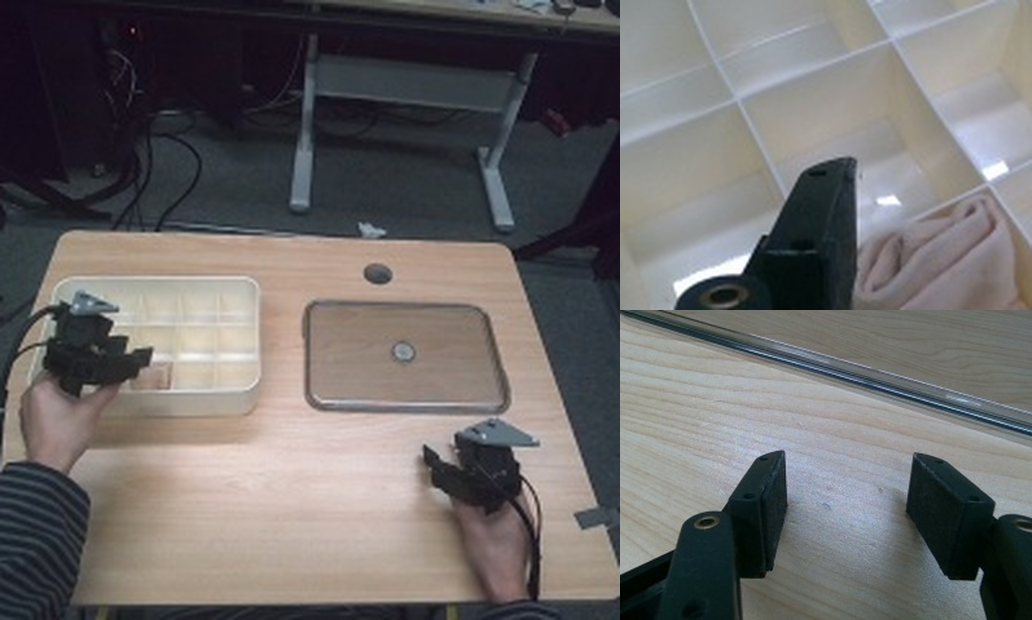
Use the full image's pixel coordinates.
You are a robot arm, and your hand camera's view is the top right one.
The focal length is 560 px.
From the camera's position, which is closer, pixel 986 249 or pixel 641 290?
pixel 986 249

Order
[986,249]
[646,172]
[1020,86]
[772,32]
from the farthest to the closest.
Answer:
[772,32] → [1020,86] → [646,172] → [986,249]

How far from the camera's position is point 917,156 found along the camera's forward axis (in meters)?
0.223

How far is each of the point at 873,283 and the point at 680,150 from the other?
8.9cm

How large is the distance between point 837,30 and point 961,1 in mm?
58

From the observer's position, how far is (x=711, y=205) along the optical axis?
8.88 inches

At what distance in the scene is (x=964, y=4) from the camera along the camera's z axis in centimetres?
25.2

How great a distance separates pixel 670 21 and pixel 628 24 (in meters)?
0.015

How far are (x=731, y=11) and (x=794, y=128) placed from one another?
63 mm

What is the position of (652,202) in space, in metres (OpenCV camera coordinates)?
(-0.063, 0.018, 0.217)

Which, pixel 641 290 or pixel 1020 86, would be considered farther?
pixel 1020 86

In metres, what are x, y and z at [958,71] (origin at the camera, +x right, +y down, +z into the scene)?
(0.056, -0.035, 0.232)

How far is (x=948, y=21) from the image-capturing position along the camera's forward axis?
20.3 cm

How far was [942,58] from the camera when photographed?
221 mm

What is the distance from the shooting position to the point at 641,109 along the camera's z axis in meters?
0.249

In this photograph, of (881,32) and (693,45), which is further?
(693,45)

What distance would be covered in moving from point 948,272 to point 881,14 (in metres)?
0.154

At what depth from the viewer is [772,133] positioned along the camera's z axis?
21.4 cm

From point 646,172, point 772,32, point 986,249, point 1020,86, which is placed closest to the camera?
point 986,249

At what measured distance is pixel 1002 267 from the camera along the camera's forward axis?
152 millimetres

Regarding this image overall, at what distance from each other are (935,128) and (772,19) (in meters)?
0.102

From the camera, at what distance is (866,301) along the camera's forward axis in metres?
0.143

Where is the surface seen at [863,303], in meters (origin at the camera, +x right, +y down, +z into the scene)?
(0.010, 0.038, 0.143)
